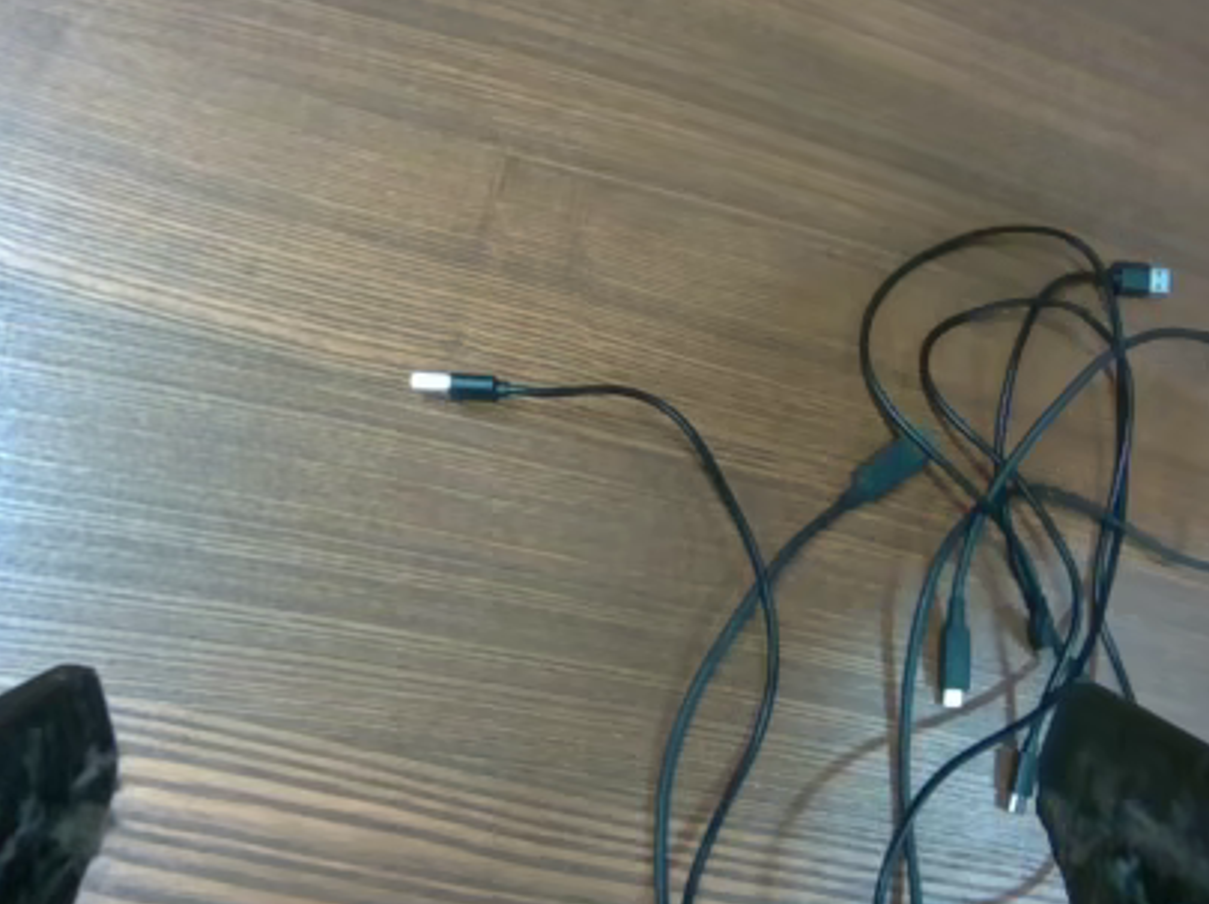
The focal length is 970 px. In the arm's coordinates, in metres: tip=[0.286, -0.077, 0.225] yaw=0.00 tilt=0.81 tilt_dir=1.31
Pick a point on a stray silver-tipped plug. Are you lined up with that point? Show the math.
Stray silver-tipped plug: pixel (434, 383)
Where the gripper would land if lowered vertically: (390, 704)
Gap right in the picture ≈ 0.007 m
Gap up in the picture ≈ 0.110 m
Picture right, in the arm's axes = (cos(yaw), sin(yaw)) = (cos(0.00), sin(0.00)) = (1.000, 0.000)
Picture up, in the arm's axes = (-sin(yaw), cos(yaw)) = (0.000, 1.000)
Move = gap right × picture right + gap up × picture up = 0.007 × (1.000, 0.000) + 0.110 × (0.000, 1.000) = (0.007, 0.110) m
Goal = tip + move = (0.286, -0.077) + (0.007, 0.110) = (0.293, 0.033) m
Distance to move = √(0.007² + 0.110²) = 0.110 m
Lined up (within 0.02 m)? 0.110 ≥ 0.02, so no
